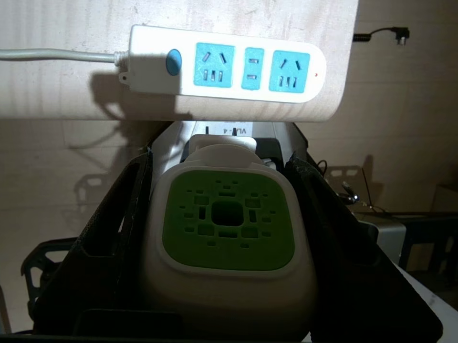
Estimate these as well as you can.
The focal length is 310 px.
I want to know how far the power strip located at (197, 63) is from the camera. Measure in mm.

257 millimeters

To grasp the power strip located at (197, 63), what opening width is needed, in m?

0.05 meters

